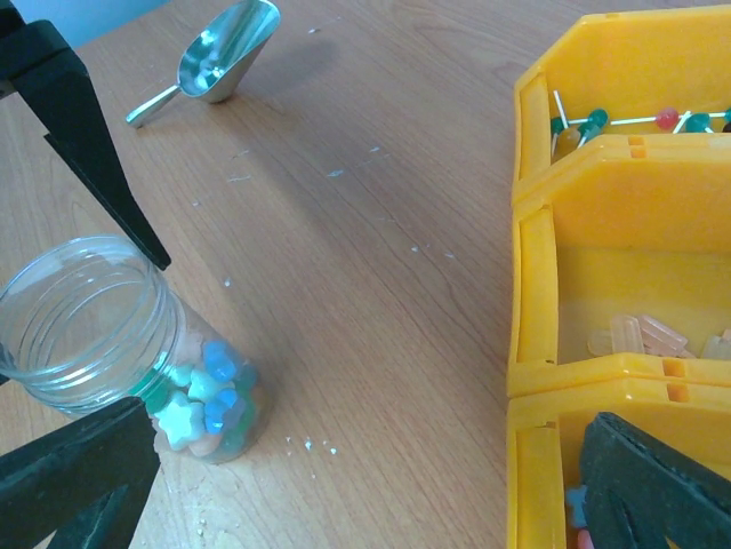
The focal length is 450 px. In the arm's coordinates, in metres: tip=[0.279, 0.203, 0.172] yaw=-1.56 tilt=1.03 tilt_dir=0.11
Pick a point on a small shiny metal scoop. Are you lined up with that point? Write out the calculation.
Small shiny metal scoop: pixel (214, 63)
Going straight down, the gripper lands at: (424, 509)
Error right in the picture ≈ -0.178 m
Error up in the picture ≈ 0.383 m
Picture right, in the arm's axes = (cos(yaw), sin(yaw)) = (cos(-1.56), sin(-1.56)) = (0.011, -1.000)
Picture up, in the arm's axes = (-sin(yaw), cos(yaw)) = (1.000, 0.011)
Move = error right * picture right + error up * picture up = -0.178 * (0.011, -1.000) + 0.383 * (1.000, 0.011) = (0.381, 0.182) m
Target = tip + move = (0.279, 0.203) + (0.381, 0.182) = (0.660, 0.385) m
Distance to move = sqrt(0.381^2 + 0.182^2) = 0.422 m
Lined up (within 0.02 m)? 0.422 >= 0.02, so no
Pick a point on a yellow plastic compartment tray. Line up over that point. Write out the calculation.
Yellow plastic compartment tray: pixel (683, 414)
Going straight down, the gripper lands at: (424, 509)
Error right in the picture ≈ 0.104 m
Error up in the picture ≈ 0.024 m
Picture right, in the arm's axes = (cos(yaw), sin(yaw)) = (cos(-1.56), sin(-1.56)) = (0.011, -1.000)
Picture up, in the arm's axes = (-sin(yaw), cos(yaw)) = (1.000, 0.011)
Move = error right * picture right + error up * picture up = 0.104 * (0.011, -1.000) + 0.024 * (1.000, 0.011) = (0.025, -0.104) m
Target = tip + move = (0.279, 0.203) + (0.025, -0.104) = (0.304, 0.099) m
Distance to move = sqrt(0.025^2 + (-0.104)^2) = 0.107 m
Lined up to begin with (within 0.02 m)? 0.107 >= 0.02, so no
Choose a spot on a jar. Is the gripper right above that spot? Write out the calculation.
Jar: pixel (97, 332)
Going straight down, the gripper lands at: (424, 509)
Error right in the picture ≈ -0.111 m
Error up in the picture ≈ 0.049 m
Picture right, in the arm's axes = (cos(yaw), sin(yaw)) = (cos(-1.56), sin(-1.56)) = (0.011, -1.000)
Picture up, in the arm's axes = (-sin(yaw), cos(yaw)) = (1.000, 0.011)
Move = error right * picture right + error up * picture up = -0.111 * (0.011, -1.000) + 0.049 * (1.000, 0.011) = (0.048, 0.112) m
Target = tip + move = (0.279, 0.203) + (0.048, 0.112) = (0.327, 0.315) m
Distance to move = sqrt(0.048^2 + 0.112^2) = 0.122 m
Lined up (within 0.02 m)? 0.122 >= 0.02, so no
